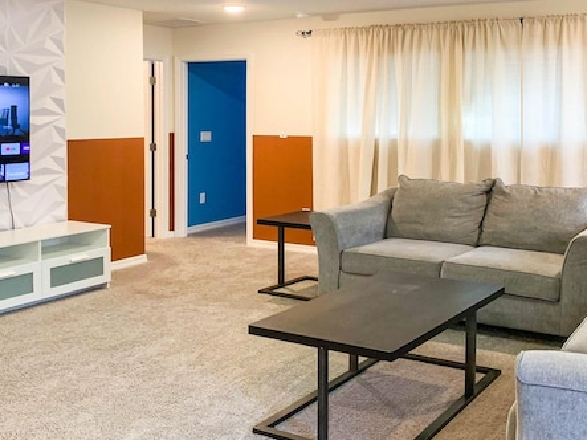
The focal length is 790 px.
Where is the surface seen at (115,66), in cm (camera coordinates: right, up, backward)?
(-151, 130, -659)

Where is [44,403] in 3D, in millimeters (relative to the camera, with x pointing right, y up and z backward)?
(-1173, -864, -3678)

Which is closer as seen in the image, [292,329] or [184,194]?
[292,329]

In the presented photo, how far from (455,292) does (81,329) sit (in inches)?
92.5

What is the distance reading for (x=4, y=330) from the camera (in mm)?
4843

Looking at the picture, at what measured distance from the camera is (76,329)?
489 cm

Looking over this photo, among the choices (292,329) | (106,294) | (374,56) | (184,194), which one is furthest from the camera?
(184,194)

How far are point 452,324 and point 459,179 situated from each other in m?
3.32

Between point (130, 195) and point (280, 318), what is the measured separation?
12.4 ft

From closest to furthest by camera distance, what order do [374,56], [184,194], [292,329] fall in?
[292,329] → [374,56] → [184,194]

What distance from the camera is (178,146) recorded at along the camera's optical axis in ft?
27.1

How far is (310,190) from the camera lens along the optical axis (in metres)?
7.53

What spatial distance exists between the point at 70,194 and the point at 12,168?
2.36ft

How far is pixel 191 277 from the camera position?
6377mm

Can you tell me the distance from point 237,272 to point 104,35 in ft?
7.43

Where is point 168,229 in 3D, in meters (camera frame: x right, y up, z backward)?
(-1.33, -0.11, -8.37)

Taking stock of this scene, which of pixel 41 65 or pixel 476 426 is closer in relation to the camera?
pixel 476 426

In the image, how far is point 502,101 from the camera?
6.45 m

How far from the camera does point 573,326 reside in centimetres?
456

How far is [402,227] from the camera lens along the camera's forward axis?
574 cm

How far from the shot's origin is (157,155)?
321 inches

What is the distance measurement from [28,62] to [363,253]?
2877 mm

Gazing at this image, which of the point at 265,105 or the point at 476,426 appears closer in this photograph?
the point at 476,426
